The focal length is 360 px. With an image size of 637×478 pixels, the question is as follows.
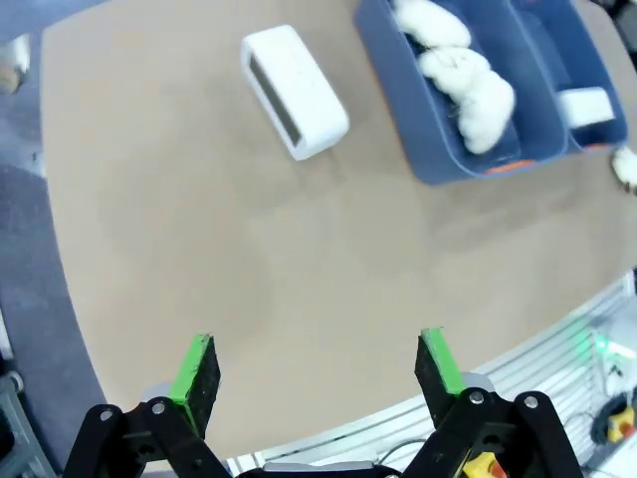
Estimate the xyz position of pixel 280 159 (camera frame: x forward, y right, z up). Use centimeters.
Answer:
(38.0, -4.1, 9.1)

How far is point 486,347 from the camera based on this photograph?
0.43 meters

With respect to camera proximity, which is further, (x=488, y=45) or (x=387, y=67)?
(x=488, y=45)

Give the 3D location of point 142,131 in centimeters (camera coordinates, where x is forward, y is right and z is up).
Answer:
(35.0, -19.2, 12.3)

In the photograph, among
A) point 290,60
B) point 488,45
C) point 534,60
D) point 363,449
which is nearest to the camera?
point 290,60

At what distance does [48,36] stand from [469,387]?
563mm

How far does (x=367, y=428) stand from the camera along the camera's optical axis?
542 millimetres

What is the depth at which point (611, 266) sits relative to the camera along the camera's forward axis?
1.613ft

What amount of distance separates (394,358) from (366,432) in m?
0.23

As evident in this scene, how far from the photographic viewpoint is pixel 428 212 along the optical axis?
41.4cm

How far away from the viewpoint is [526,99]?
1.309 ft

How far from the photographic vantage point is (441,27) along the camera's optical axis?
1.203ft

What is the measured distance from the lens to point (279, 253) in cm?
37.7

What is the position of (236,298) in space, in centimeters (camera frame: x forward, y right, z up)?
(36.6, -8.5, -5.6)

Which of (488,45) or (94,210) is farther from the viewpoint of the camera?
(488,45)

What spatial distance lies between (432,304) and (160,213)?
323mm

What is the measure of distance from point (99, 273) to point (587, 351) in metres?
0.95

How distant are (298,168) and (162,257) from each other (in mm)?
172

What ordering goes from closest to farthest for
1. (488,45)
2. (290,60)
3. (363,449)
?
(290,60) → (488,45) → (363,449)

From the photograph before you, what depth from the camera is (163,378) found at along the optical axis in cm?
34.6

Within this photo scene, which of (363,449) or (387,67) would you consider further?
(363,449)

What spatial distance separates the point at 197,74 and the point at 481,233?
394 mm

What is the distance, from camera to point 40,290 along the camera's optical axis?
0.96 meters
